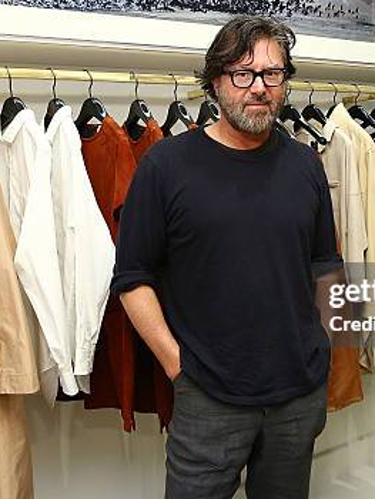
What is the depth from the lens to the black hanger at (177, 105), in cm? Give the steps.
Edges: (170, 74), (188, 130)
Real span across the view ≈ 16.4 cm
Span in the image = √((188 − 170)² + (130 − 74)²) = 59 px
Focal length ≈ 710 px
Depth = focal length × real span ÷ span in the image = 710 × 16.4 ÷ 59 = 197.4 cm
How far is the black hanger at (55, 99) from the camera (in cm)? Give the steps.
Edges: (54, 70), (46, 129)
Real span across the view ≈ 15.8 cm
Span in the image = √((54 − 46)² + (129 − 70)²) = 60 px
Depth = focal length × real span ÷ span in the image = 710 × 15.8 ÷ 60 = 187.0 cm
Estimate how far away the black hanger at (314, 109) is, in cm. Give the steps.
Edges: (309, 83), (325, 122)
Real span across the view ≈ 14.1 cm
Span in the image = √((325 − 309)² + (122 − 83)²) = 42 px
Depth = focal length × real span ÷ span in the image = 710 × 14.1 ÷ 42 = 238.4 cm
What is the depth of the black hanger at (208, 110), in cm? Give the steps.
Edges: (205, 94), (205, 126)
Real span across the view ≈ 9.0 cm
Span in the image = 126 − 94 = 32 px
Depth = focal length × real span ÷ span in the image = 710 × 9.0 ÷ 32 = 199.7 cm
